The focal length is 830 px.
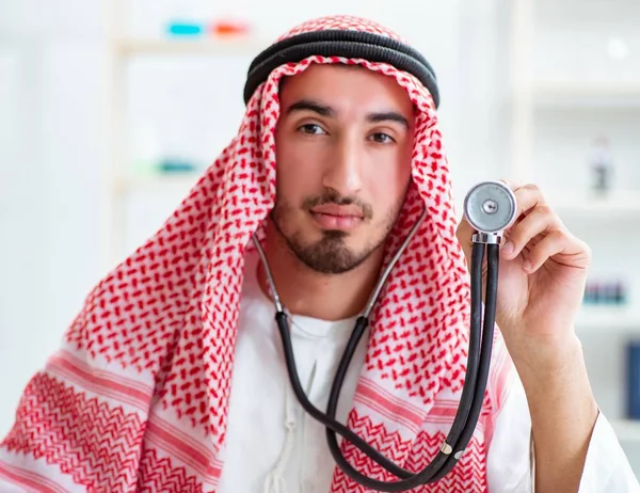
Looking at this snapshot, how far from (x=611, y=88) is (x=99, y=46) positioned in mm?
2081

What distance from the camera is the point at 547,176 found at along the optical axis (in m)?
3.48

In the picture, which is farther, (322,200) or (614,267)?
(614,267)

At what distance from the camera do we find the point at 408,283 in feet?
5.44

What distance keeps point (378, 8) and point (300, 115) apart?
76.5 inches

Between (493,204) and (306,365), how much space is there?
0.61 meters

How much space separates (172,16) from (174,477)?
2341 millimetres

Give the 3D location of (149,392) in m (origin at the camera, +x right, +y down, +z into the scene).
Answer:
(-0.33, 0.28, 1.59)

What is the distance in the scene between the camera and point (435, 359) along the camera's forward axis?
1546 millimetres

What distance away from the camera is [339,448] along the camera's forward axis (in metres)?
1.53

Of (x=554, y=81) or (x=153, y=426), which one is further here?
(x=554, y=81)

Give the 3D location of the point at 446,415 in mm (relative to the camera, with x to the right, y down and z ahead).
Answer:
(236, 316, 1549)

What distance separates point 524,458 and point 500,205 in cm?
56

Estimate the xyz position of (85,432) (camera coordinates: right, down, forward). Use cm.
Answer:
(-45, 36, 160)

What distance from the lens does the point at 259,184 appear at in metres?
1.66

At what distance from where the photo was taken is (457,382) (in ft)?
5.05

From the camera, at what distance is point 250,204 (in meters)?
1.62

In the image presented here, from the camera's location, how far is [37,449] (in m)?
1.58

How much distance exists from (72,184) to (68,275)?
0.39 meters

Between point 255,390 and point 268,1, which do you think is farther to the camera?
point 268,1

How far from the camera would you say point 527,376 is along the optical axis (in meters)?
1.48
